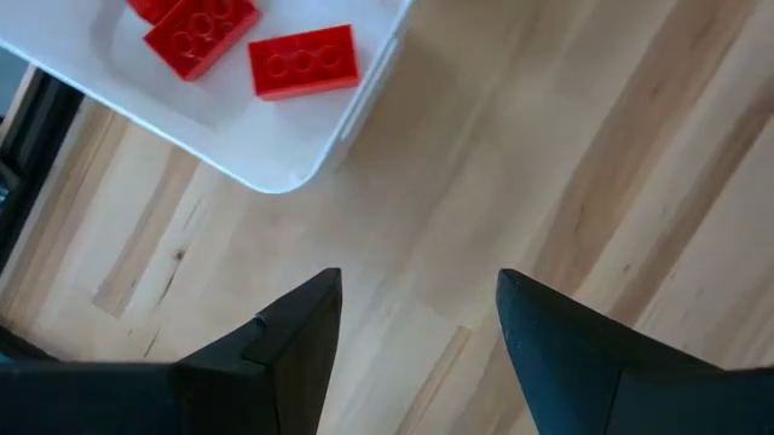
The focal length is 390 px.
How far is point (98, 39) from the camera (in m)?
0.255
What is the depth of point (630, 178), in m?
0.250
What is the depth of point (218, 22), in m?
0.243
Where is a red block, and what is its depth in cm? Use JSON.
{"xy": [305, 62], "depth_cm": 23.7}
